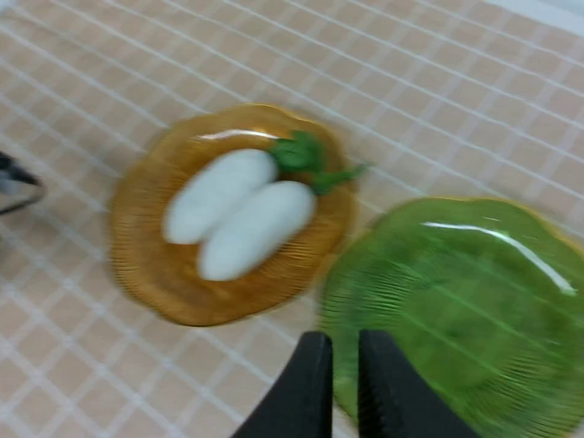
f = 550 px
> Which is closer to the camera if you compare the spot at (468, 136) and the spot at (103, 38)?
the spot at (468, 136)
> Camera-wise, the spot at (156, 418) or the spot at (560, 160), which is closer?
the spot at (156, 418)
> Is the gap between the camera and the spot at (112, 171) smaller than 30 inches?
yes
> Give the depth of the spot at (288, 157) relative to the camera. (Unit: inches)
19.4 inches
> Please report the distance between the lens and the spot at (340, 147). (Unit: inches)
20.6 inches
